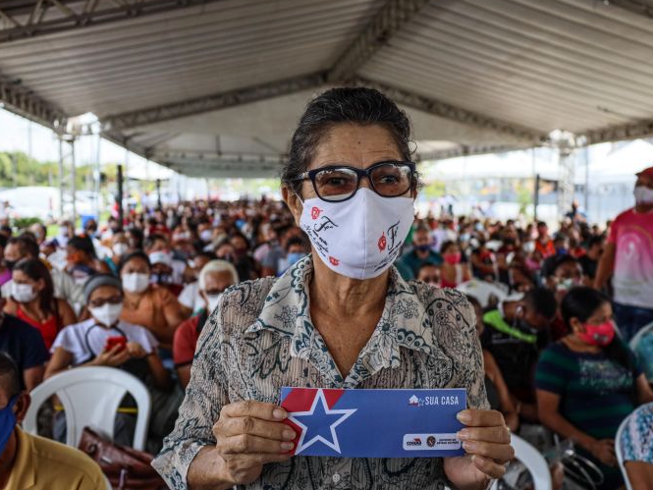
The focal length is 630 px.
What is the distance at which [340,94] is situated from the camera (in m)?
1.29

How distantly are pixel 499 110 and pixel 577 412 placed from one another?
15.8 meters

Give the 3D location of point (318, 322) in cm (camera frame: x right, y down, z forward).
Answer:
(-2, 16, 132)

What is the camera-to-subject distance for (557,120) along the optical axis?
56.6ft

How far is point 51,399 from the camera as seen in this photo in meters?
3.44

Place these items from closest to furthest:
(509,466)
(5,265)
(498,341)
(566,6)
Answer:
1. (509,466)
2. (498,341)
3. (5,265)
4. (566,6)

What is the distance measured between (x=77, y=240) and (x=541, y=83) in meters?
10.7

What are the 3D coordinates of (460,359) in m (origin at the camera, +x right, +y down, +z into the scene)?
(0.27, 0.23, 1.28)

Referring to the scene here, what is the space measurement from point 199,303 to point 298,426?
4.04 m

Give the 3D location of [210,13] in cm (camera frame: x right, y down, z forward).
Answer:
(-175, -351, 965)

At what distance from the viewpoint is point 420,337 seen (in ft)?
4.12

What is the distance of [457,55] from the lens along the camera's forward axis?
43.4 feet

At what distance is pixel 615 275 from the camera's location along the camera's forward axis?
4777mm

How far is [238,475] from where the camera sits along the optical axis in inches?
44.9

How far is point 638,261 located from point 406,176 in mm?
3868

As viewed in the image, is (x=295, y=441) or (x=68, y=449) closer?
(x=295, y=441)

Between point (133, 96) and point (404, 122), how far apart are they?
602 inches

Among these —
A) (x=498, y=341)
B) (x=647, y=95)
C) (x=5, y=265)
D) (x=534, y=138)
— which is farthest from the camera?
(x=534, y=138)

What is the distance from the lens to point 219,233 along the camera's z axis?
385 inches

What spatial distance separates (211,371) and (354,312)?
1.04 feet

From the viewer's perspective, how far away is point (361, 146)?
1234 mm

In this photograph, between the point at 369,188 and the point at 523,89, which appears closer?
the point at 369,188

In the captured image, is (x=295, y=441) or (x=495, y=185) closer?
(x=295, y=441)
